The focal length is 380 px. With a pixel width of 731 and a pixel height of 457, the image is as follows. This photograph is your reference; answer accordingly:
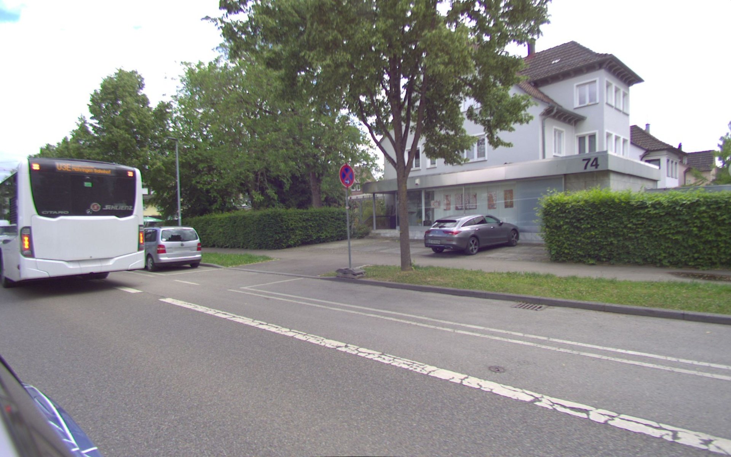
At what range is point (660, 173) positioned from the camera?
19.0 metres

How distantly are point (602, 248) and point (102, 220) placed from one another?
12547mm

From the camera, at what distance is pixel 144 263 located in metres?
9.17

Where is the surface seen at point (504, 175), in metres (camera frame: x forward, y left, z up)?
(16.61, -6.33, 2.19)

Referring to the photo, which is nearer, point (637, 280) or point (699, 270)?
point (637, 280)

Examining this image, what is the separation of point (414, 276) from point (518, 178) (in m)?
9.59

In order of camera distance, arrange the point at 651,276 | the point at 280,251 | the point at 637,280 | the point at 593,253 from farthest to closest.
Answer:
1. the point at 280,251
2. the point at 593,253
3. the point at 651,276
4. the point at 637,280

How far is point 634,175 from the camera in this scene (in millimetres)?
16300

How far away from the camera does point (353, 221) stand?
25.2 m

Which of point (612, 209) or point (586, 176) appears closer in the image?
point (612, 209)

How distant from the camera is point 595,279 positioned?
7.78 meters

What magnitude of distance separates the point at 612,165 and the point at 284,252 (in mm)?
14569

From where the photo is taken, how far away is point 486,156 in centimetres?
2007

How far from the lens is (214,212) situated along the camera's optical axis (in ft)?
98.2

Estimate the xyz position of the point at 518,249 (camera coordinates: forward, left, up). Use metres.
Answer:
(14.38, -6.01, -0.80)

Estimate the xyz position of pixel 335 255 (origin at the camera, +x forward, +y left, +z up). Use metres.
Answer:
(16.34, 1.03, -1.17)

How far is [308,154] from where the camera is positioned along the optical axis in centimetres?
2331

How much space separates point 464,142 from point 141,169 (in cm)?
867

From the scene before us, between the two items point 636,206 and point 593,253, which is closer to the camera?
point 636,206

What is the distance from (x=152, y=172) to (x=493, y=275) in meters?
8.64

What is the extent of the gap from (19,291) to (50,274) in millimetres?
3133

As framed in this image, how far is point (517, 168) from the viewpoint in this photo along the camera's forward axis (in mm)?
16176

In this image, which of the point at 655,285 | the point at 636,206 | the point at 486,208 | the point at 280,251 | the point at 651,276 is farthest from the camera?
the point at 280,251
